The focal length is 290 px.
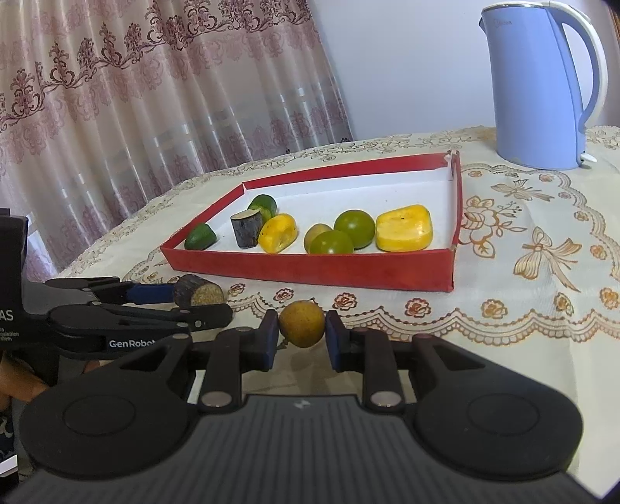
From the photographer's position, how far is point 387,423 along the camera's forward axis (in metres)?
0.049

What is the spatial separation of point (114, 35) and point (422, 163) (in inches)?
46.99

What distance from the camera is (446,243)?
0.216 metres

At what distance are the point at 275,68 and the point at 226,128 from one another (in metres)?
0.372

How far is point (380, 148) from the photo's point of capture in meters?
0.516

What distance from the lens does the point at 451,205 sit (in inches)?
10.13

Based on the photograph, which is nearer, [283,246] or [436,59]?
[283,246]

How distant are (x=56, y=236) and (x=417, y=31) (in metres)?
1.534

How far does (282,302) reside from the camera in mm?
226

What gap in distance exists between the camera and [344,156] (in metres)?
0.529

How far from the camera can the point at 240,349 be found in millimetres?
86

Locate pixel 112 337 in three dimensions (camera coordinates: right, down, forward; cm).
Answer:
(-10.2, 4.9, 12.7)

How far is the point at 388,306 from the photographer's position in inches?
7.44

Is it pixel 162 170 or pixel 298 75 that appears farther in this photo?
pixel 298 75

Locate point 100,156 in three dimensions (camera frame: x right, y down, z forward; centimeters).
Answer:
(-70.5, -31.8, 80.0)

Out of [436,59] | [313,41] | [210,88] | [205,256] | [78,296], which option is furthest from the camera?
[313,41]

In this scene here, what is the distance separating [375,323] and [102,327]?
0.540ft

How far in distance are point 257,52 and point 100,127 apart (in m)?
0.712

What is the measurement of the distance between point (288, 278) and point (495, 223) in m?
0.192

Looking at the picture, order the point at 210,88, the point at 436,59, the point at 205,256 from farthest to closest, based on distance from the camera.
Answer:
the point at 210,88, the point at 436,59, the point at 205,256

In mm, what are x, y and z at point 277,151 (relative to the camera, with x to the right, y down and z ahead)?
(-102, -407, 1183)

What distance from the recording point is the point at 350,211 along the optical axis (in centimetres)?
24.7

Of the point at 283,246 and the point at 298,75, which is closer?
the point at 283,246
